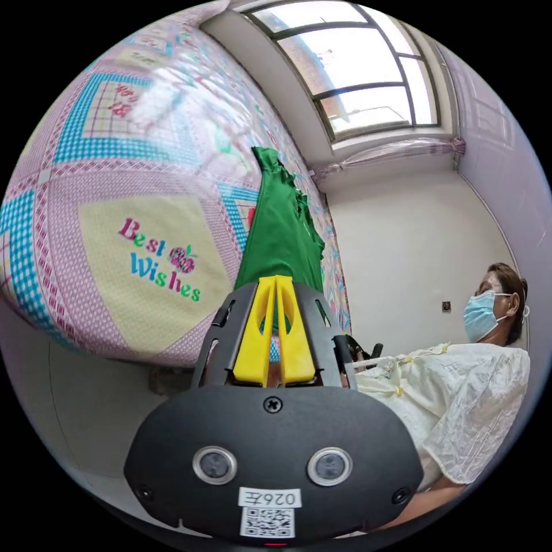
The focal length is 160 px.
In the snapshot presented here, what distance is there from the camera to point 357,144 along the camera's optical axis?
192.5cm

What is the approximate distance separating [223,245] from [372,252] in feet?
7.798

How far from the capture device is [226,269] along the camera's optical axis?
0.346 meters

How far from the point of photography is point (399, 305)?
1.743m

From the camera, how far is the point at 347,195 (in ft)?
8.833

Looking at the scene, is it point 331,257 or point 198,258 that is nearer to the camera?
point 198,258

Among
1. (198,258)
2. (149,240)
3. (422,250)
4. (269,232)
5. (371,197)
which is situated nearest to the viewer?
(149,240)

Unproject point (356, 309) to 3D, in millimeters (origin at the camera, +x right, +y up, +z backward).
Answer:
(1032, -375, -2017)

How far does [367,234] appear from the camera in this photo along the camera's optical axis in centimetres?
228.5

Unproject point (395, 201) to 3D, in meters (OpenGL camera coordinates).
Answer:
(1.958, 1.358, -2.129)

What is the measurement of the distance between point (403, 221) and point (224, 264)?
2784 millimetres

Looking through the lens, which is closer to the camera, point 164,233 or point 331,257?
point 164,233

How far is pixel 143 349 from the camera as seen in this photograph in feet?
0.535

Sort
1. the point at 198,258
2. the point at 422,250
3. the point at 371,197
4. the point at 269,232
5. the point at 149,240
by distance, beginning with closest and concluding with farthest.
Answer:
the point at 149,240 → the point at 198,258 → the point at 269,232 → the point at 422,250 → the point at 371,197

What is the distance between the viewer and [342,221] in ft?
8.552

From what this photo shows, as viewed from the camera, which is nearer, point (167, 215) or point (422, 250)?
point (167, 215)

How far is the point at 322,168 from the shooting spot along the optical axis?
2.378m

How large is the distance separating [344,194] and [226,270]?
320.9 centimetres

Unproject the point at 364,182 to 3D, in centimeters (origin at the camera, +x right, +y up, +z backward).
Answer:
(162.1, 189.5, -250.1)

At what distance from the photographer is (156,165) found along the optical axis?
0.665 feet

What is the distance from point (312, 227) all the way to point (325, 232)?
2.762ft

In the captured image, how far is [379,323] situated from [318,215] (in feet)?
5.178

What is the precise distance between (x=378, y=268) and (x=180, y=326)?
240.7 centimetres
